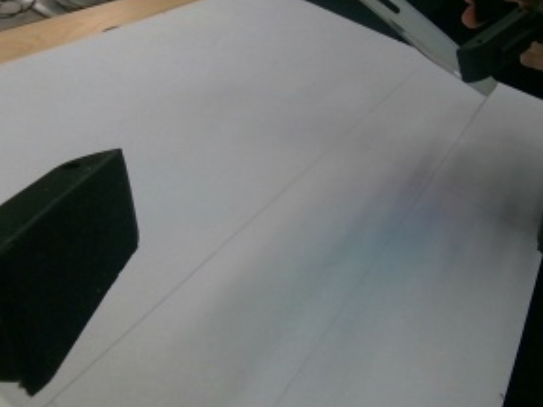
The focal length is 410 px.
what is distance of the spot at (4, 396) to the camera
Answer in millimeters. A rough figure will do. roughly 216 millimetres
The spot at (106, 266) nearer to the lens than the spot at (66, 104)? yes
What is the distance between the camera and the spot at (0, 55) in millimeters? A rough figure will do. roughly 453 millimetres
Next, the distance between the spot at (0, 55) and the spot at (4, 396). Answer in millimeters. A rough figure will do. roughly 376 millimetres
